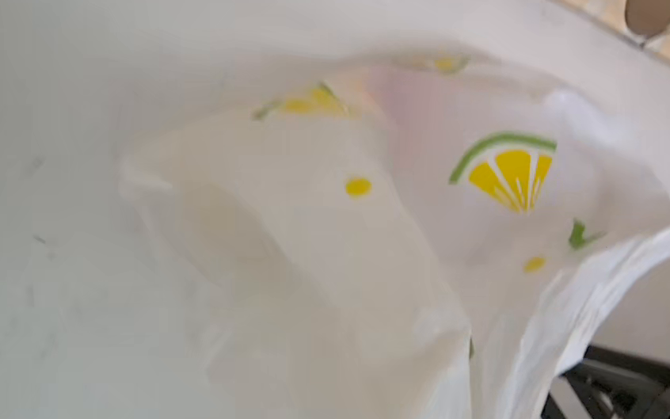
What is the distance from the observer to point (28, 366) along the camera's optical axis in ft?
1.084

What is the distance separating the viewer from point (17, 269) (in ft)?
1.149

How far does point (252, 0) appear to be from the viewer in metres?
0.462

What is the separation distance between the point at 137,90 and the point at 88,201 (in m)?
0.082

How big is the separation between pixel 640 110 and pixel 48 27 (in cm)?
51.9

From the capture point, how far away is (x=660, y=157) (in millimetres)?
509

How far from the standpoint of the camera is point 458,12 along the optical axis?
0.514m

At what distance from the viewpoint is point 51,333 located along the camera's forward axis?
0.339 m

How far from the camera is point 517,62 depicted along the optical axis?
1.667 feet

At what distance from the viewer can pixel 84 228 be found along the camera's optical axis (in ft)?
1.203

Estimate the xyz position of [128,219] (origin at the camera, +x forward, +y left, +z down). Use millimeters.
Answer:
(373, 123, 8)

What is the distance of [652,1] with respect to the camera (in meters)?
0.551

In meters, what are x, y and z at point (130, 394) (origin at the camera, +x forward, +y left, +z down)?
(0.332, 0.113, 0.102)

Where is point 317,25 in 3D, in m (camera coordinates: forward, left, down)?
(0.468, 0.008, -0.138)
